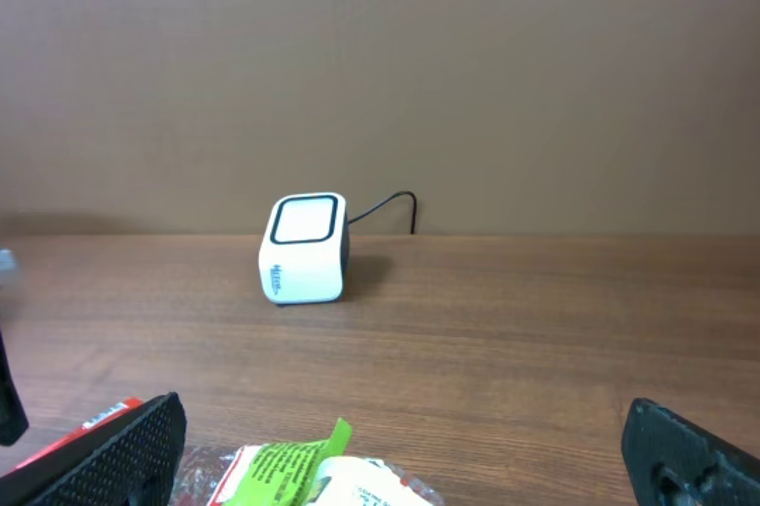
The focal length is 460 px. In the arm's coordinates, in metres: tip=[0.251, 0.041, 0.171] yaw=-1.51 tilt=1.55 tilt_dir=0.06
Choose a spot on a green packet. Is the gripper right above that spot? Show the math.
Green packet: at (272, 471)
Where the gripper would land: below the picture
Offset right in the picture: about -0.088 m
Offset up in the picture: about 0.111 m
Picture right, in the arm's axes = (cos(yaw), sin(yaw)) = (cos(-1.51), sin(-1.51)) = (0.061, -0.998)
Picture up, in the arm's axes = (-sin(yaw), cos(yaw)) = (0.998, 0.061)
Move = offset right * picture right + offset up * picture up = -0.088 * (0.061, -0.998) + 0.111 * (0.998, 0.061) = (0.105, 0.095) m
Goal = tip + move = (0.251, 0.041) + (0.105, 0.095) = (0.356, 0.136) m
Length of the move = sqrt(0.105^2 + 0.095^2) = 0.142 m
Lined up (within 0.02 m)? 0.142 >= 0.02, so no
